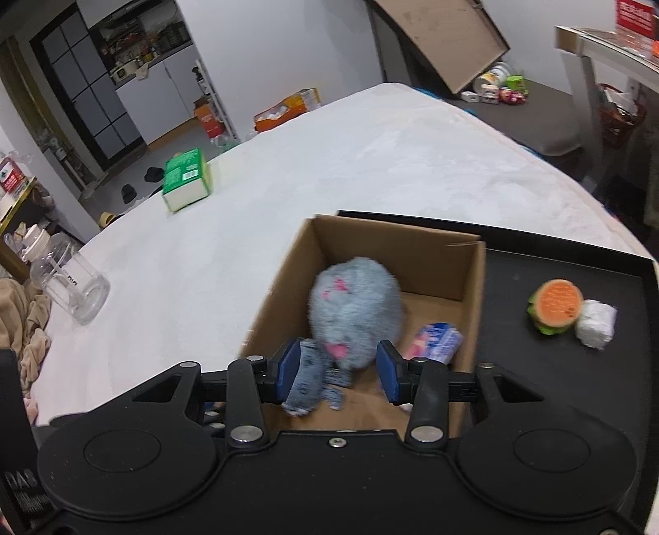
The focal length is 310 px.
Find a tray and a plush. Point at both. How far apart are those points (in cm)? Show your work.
Tray: at (561, 366), depth: about 22.6 cm
Plush: at (355, 305), depth: about 23.9 cm
Offset across the image: about 21.2 cm
Depth offset = 23.9 - 22.6 = 1.3 cm
Distance = sqrt(offset across the image^2 + depth offset^2) = sqrt(21.2^2 + 1.3^2) = 21.2 cm
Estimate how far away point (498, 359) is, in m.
0.253
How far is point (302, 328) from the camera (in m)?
0.282
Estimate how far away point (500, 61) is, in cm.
65.0
